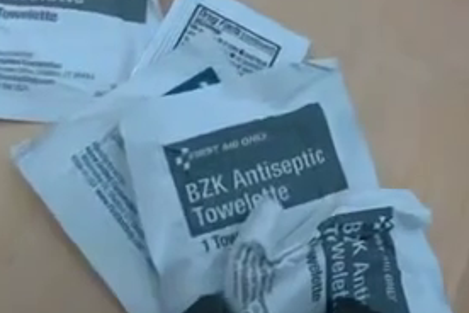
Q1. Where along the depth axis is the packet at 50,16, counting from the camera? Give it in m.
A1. 0.123 m.

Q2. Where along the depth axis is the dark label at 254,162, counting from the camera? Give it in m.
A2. 0.115 m.

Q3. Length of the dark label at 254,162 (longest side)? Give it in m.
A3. 0.035 m.

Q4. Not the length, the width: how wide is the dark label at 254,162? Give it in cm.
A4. 1.7 cm.

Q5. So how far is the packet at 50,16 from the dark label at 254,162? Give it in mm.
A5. 57 mm.

